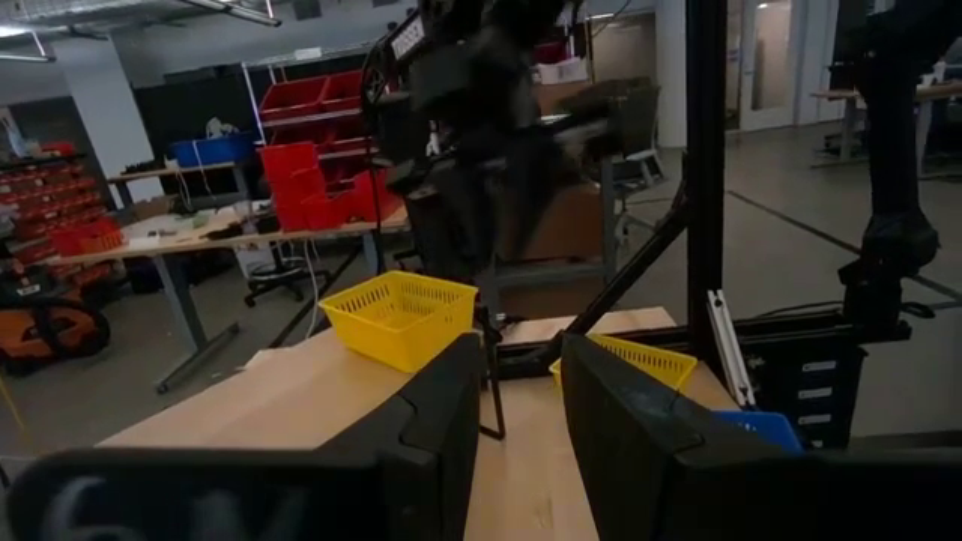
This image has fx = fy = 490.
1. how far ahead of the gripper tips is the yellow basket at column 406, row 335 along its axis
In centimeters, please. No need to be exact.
roughly 32 centimeters
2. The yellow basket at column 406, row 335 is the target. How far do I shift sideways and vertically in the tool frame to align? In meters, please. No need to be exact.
left by 0.09 meters / down by 0.16 meters
